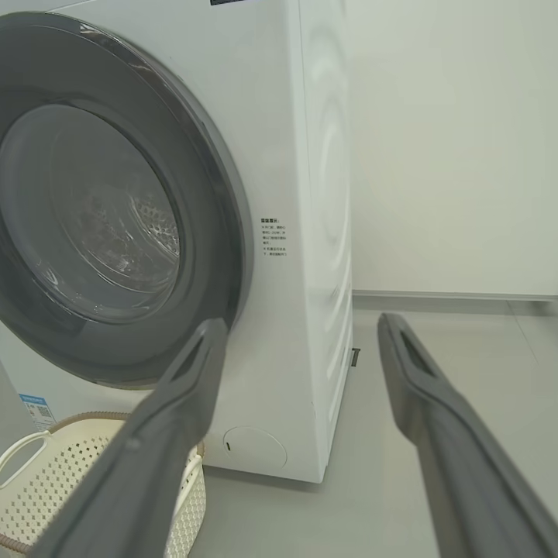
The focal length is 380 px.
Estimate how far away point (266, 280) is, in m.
0.488
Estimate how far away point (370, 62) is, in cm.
95.5
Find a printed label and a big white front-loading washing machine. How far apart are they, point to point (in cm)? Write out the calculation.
Printed label: pixel (272, 229), depth ≈ 45.8 cm
Big white front-loading washing machine: pixel (124, 125), depth ≈ 43.0 cm
Offset in the image plane ≈ 20.2 cm
Depth offset = 45.8 - 43.0 = 2.8 cm
Total distance = sqrt(offset in the image plane^2 + depth offset^2) = sqrt(20.2^2 + 2.8^2) = 20.4 cm
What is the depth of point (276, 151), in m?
0.420
